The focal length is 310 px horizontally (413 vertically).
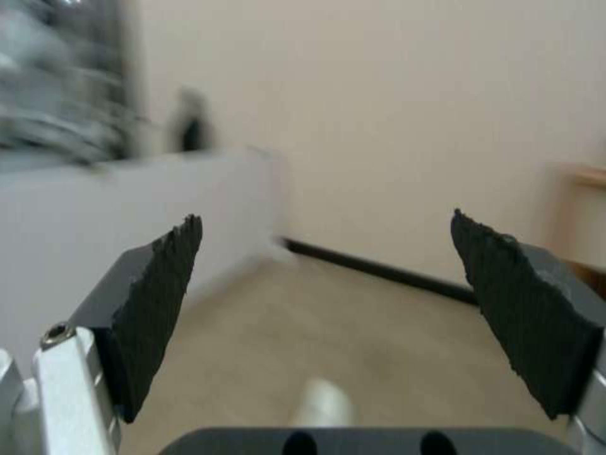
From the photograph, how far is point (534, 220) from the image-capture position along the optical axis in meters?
1.06

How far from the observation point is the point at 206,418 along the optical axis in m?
0.74

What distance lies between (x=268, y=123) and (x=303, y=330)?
821 mm

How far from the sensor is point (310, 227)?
152.2 centimetres

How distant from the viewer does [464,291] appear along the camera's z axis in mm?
1214

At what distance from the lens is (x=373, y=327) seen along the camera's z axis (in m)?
1.07

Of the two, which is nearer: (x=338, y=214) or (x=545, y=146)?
(x=545, y=146)

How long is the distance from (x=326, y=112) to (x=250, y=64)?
443 millimetres

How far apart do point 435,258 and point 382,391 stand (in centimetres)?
58.5

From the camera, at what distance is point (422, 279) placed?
129.0cm

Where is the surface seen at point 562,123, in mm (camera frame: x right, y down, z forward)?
(823, -250, 978)

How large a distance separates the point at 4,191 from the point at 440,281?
1.38 m

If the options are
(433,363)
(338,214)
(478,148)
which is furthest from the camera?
(338,214)

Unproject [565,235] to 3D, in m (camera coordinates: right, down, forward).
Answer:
(0.664, 0.013, 0.779)

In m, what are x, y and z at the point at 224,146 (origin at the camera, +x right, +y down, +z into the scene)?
(-0.438, -0.336, 1.692)

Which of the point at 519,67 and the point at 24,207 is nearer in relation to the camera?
the point at 24,207

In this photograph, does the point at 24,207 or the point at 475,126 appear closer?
the point at 24,207

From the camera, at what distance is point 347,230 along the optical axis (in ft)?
4.68

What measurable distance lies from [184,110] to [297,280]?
3.440 ft

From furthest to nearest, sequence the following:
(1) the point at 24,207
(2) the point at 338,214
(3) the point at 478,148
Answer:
(2) the point at 338,214 → (3) the point at 478,148 → (1) the point at 24,207

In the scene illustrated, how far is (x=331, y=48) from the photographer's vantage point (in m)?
1.30

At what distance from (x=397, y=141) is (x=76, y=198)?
3.586ft

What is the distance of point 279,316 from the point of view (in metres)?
1.12
